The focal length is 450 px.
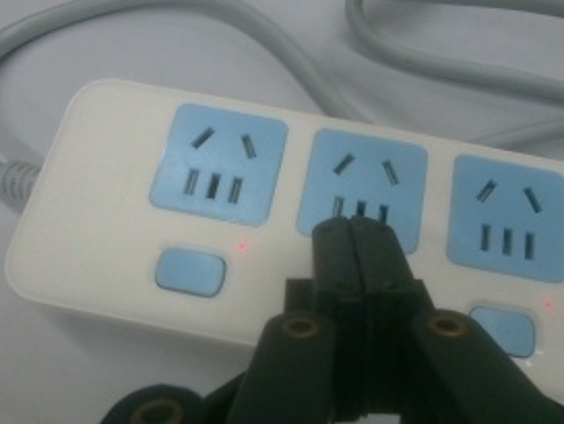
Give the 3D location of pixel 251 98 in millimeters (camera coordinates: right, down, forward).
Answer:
(-12, -43, 174)

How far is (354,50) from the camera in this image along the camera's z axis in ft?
0.590

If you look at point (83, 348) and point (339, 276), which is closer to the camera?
point (339, 276)

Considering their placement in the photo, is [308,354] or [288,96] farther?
[288,96]

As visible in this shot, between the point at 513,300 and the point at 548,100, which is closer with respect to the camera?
the point at 513,300

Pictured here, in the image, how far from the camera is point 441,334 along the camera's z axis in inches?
2.66

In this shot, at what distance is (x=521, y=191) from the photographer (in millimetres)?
127

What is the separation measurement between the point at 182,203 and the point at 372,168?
5.5 cm

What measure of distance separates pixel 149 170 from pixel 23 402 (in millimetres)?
81

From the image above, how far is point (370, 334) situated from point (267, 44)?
13.6 cm

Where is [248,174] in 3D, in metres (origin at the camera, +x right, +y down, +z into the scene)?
(-0.009, -0.011, 0.130)

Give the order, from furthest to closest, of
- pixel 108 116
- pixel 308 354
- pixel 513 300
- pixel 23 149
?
1. pixel 23 149
2. pixel 108 116
3. pixel 513 300
4. pixel 308 354

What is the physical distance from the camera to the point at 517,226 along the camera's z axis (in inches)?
4.85

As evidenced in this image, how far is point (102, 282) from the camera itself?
12.1cm

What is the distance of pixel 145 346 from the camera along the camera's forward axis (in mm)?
143

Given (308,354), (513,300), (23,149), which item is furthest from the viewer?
(23,149)

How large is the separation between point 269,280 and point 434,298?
0.044 m

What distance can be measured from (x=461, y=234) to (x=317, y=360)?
0.251 ft

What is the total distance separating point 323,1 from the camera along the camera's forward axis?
0.188 m

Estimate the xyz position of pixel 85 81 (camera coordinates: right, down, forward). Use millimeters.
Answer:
(-75, -50, 177)

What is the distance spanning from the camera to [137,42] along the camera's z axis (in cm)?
18.3

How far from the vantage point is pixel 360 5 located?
171 millimetres

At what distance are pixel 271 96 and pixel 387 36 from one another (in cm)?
5.4
